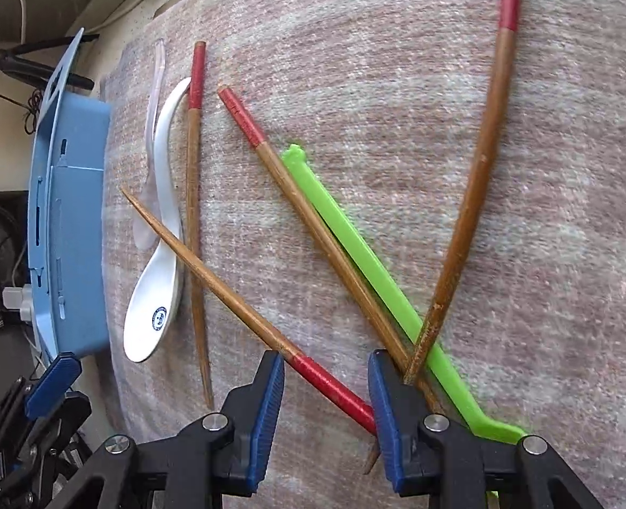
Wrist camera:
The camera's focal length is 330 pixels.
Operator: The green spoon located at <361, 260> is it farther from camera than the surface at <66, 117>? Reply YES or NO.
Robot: NO
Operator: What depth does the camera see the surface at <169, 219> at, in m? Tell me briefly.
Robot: Roughly 0.179 m.
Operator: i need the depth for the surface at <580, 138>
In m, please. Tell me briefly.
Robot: 0.074 m from the camera.
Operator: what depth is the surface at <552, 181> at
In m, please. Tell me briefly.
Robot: Roughly 0.081 m.
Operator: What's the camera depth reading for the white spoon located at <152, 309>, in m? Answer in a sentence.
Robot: The depth is 0.184 m.
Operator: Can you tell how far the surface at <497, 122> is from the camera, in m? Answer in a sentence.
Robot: The surface at <497, 122> sits about 0.086 m away.
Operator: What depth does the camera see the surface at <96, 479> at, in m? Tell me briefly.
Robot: Approximately 0.051 m.
